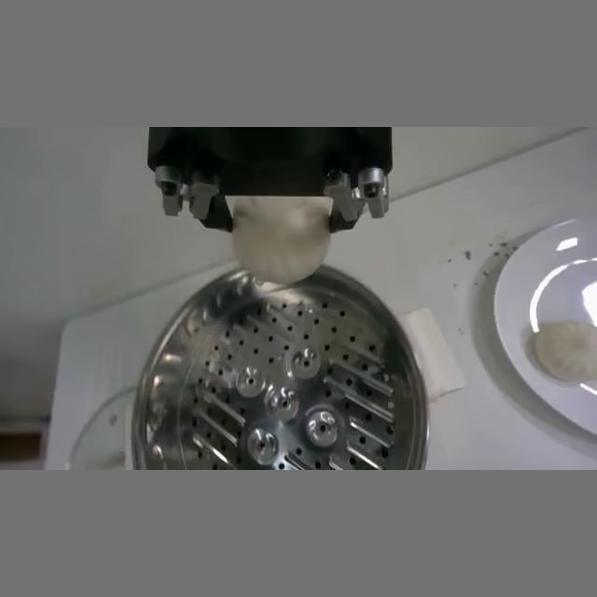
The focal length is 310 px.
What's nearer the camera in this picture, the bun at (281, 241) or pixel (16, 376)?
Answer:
Comparing the bun at (281, 241) with pixel (16, 376), the nearer to the camera is the bun at (281, 241).
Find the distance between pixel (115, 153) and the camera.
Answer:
Relative to the camera, pixel (115, 153) sits at a depth of 38.2 centimeters.
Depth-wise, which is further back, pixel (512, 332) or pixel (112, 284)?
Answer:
Of the two, pixel (512, 332) and pixel (112, 284), the farther is pixel (112, 284).
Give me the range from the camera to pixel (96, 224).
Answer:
In this image, the depth of pixel (96, 224) is roughly 47.6 centimeters.
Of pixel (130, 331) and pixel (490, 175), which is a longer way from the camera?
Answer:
Looking at pixel (130, 331) and pixel (490, 175), the one further back is pixel (130, 331).
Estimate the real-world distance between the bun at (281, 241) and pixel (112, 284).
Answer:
The straight-line distance between the bun at (281, 241) and pixel (112, 284) is 53.3 centimeters.
